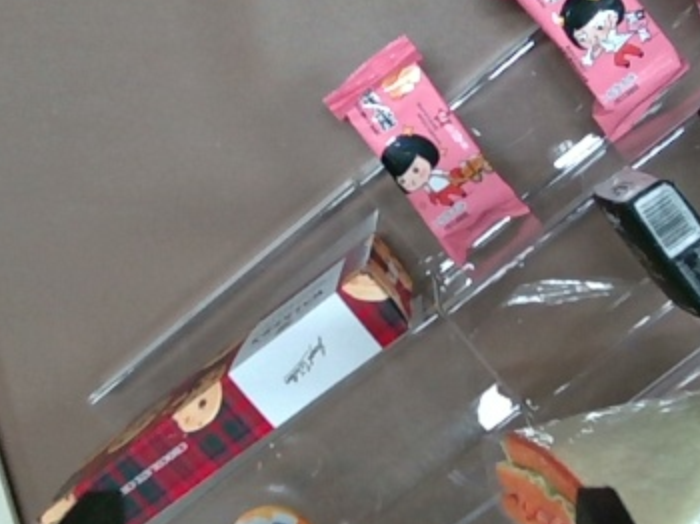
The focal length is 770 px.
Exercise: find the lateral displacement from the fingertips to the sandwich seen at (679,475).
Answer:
right by 113 millimeters
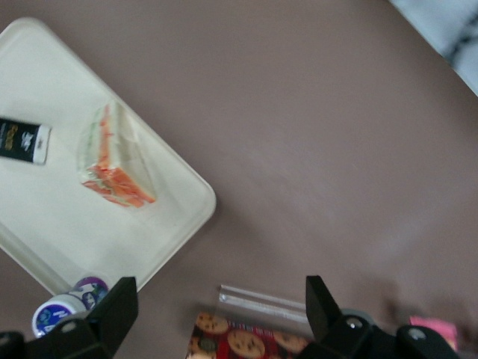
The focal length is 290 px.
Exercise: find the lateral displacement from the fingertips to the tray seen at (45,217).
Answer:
left by 276 millimeters
